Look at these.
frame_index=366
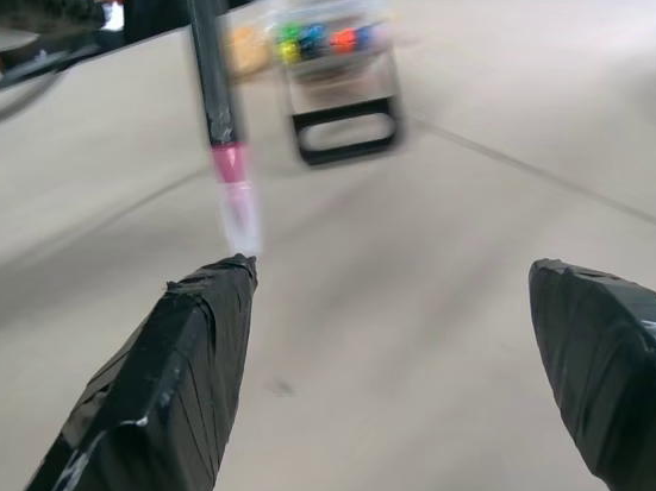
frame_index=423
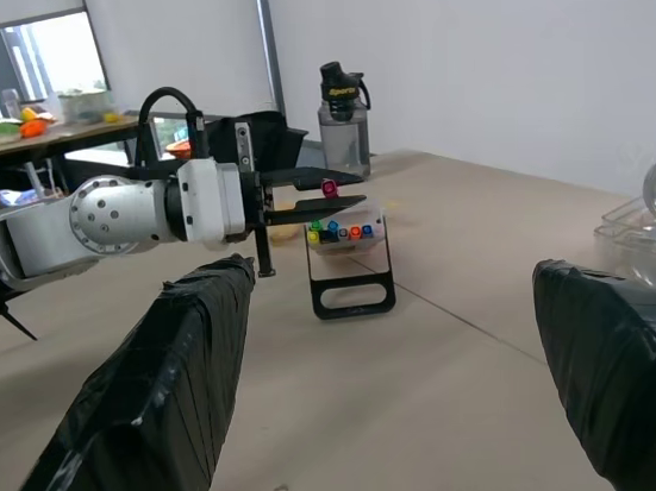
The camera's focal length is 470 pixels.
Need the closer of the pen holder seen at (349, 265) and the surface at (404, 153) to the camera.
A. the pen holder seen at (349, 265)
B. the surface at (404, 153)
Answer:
A
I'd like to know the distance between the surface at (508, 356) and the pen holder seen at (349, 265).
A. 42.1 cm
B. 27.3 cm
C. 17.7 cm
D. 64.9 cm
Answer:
C
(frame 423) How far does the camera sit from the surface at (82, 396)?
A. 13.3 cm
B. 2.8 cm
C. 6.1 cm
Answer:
C
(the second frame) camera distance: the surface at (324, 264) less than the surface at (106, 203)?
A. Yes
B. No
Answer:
B
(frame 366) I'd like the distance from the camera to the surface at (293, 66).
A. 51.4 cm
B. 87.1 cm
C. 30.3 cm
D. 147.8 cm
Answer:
C
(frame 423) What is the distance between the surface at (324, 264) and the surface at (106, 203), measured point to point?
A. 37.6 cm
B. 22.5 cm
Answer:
B
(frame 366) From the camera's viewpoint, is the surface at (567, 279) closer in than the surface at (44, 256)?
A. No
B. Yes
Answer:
B
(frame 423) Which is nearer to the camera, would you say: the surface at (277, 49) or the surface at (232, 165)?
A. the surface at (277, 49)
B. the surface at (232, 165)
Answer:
B
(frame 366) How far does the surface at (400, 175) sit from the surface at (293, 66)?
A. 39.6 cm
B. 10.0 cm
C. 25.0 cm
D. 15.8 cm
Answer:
B
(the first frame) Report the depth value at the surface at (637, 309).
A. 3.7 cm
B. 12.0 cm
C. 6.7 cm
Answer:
C
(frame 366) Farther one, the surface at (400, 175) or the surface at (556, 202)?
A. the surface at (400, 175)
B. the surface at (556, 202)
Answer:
A
